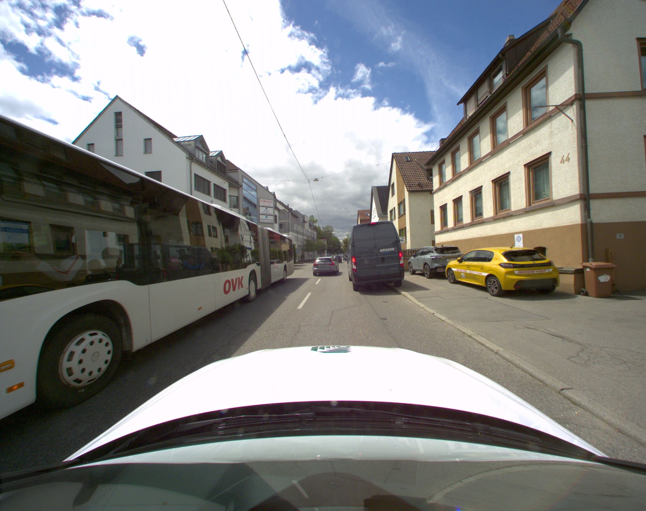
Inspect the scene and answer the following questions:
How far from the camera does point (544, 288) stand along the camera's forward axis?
732 centimetres

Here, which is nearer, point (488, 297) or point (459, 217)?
point (488, 297)

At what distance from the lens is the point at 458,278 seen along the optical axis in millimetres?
9447

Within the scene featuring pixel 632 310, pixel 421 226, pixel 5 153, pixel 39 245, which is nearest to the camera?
pixel 5 153

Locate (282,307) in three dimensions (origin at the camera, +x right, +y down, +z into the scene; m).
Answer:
(-1.36, 1.57, 7.27)

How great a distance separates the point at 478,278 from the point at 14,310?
9.83m

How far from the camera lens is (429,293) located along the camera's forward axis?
825cm

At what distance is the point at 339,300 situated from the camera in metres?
8.03

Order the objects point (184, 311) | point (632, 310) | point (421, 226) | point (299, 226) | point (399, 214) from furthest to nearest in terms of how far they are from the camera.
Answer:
point (299, 226), point (399, 214), point (421, 226), point (632, 310), point (184, 311)

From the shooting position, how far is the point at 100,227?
123 inches

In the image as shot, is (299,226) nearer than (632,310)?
No

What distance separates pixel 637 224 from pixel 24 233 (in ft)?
41.2

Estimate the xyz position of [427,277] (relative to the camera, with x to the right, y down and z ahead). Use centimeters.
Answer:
(504, 117, 1220)

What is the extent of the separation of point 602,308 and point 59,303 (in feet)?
30.9

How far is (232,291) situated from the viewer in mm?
6728

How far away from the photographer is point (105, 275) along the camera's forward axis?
9.80ft

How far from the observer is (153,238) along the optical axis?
6111mm

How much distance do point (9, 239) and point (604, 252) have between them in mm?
11806

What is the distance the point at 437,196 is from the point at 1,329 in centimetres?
1846

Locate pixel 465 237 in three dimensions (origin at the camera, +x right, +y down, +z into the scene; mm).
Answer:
(7537, -875, 13246)

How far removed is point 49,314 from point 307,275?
55.6 ft

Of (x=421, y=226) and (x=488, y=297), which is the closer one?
(x=488, y=297)

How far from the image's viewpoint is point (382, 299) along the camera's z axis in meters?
8.01
